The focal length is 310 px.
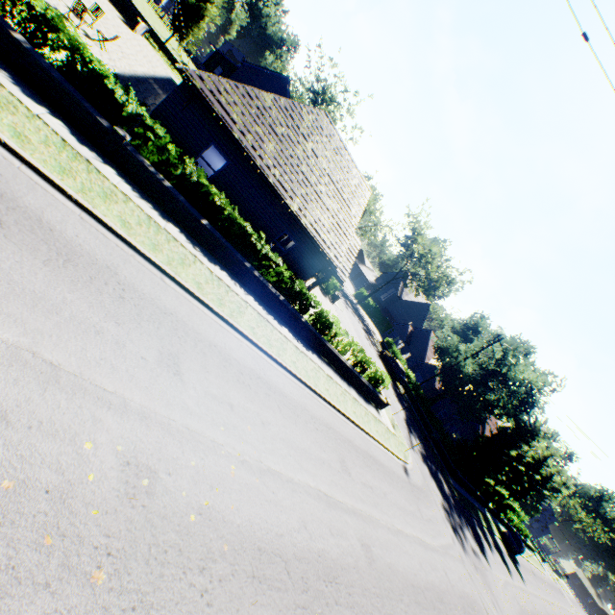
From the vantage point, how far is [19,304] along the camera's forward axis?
4.96 meters

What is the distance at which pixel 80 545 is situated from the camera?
152 inches

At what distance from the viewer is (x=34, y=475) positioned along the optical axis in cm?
388

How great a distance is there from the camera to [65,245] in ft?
21.2

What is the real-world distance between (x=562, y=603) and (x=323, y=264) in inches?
2906

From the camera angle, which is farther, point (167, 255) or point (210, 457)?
point (167, 255)

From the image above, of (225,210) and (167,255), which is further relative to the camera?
(225,210)

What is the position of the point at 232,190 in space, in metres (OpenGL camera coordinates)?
(-3.47, 5.37, -14.14)

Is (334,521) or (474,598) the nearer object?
(334,521)

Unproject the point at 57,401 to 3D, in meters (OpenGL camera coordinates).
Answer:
(-3.74, -1.40, -4.60)

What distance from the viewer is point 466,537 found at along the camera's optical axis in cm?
2125

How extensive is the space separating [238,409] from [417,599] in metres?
9.29

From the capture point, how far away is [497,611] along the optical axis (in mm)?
17203

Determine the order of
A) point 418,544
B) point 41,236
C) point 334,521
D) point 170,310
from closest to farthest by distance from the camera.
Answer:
point 41,236 < point 170,310 < point 334,521 < point 418,544

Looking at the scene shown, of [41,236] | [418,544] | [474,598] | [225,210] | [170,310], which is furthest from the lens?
[474,598]

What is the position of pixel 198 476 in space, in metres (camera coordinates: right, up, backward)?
(-2.10, -3.25, -5.92)

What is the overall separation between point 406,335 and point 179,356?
166ft

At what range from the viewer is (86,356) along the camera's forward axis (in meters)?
5.39

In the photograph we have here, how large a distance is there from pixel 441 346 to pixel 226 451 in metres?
37.5

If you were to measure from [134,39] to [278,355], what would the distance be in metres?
29.1

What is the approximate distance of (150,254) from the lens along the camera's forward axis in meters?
8.73

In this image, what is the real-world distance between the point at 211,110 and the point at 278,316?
29.4 ft

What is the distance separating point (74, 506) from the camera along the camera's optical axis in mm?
4039
